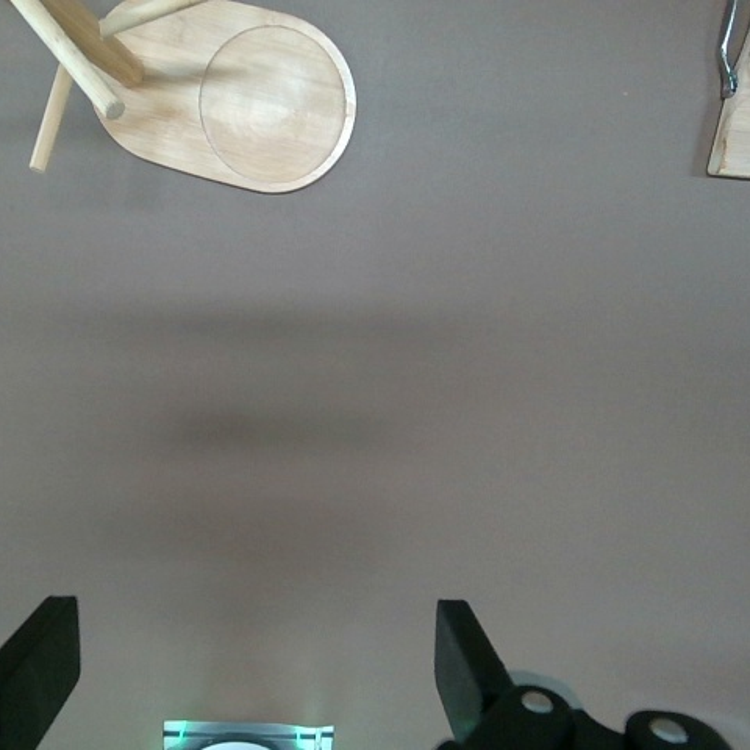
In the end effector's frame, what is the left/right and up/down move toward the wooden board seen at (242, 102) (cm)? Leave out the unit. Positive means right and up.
[-3.6, 26.0]
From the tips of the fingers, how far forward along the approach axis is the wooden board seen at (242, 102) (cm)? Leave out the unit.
35.0
